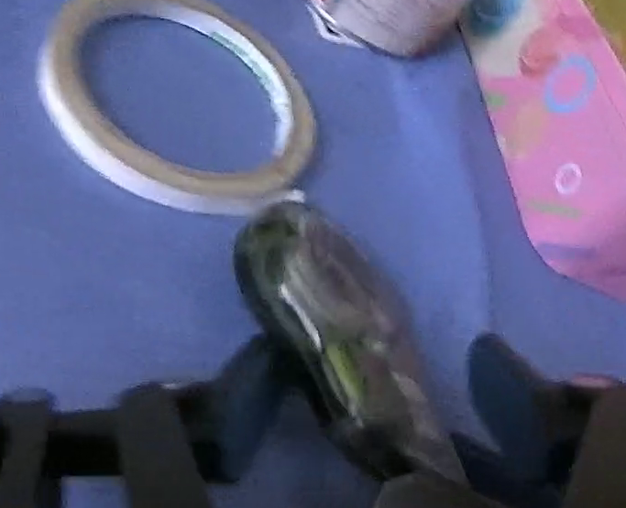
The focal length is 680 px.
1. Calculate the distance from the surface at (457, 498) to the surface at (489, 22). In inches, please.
11.0 inches.
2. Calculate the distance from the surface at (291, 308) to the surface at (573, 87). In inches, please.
7.4 inches.
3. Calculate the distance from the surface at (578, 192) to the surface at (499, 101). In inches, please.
3.1 inches.
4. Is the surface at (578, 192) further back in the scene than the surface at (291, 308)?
Yes.
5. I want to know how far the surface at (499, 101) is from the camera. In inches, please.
12.4 inches.
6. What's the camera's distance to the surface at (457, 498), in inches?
5.1 inches.
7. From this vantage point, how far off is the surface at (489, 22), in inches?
13.4 inches.
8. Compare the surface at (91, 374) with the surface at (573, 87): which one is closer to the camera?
The surface at (91, 374).
